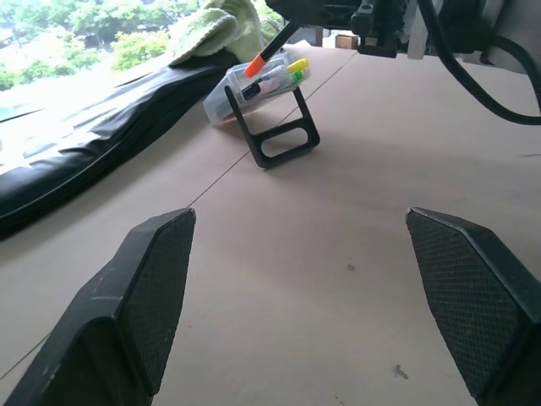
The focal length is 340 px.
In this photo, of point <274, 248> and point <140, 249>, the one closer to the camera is point <140, 249>.
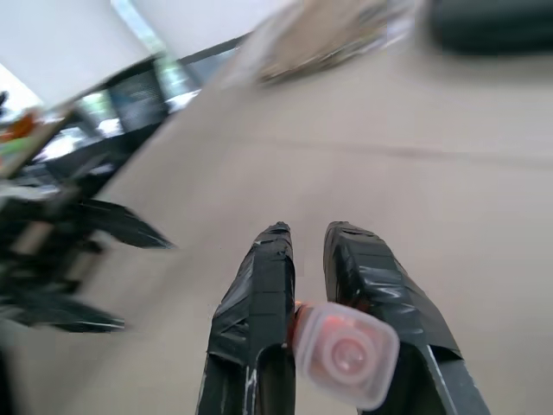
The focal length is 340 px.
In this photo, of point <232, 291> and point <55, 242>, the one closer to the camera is point <232, 291>.
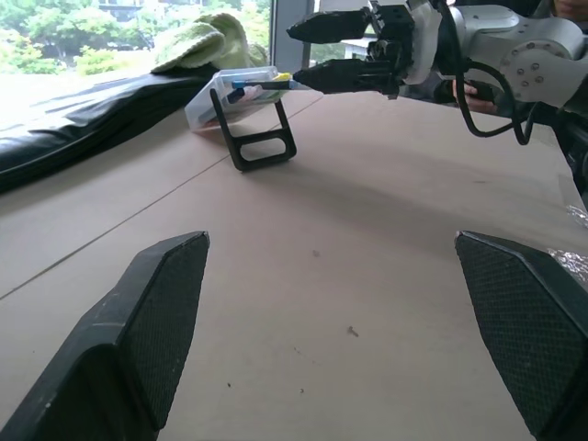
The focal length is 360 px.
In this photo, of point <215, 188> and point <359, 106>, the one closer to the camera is point <215, 188>.
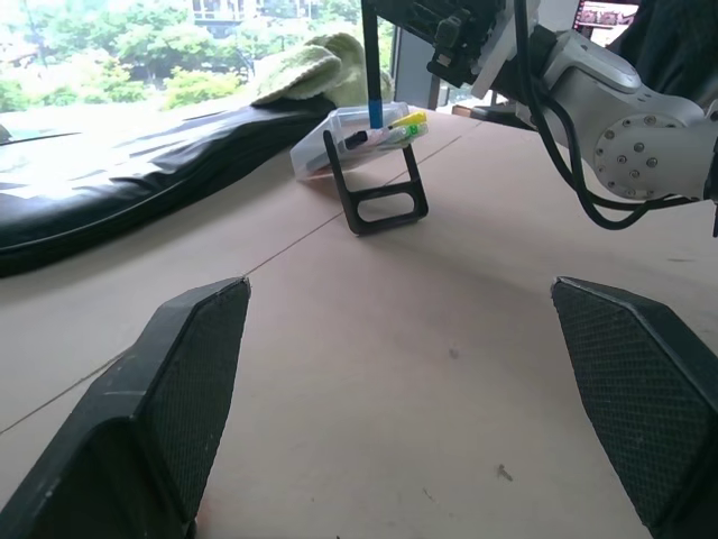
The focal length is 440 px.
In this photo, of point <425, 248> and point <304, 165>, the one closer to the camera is point <425, 248>.
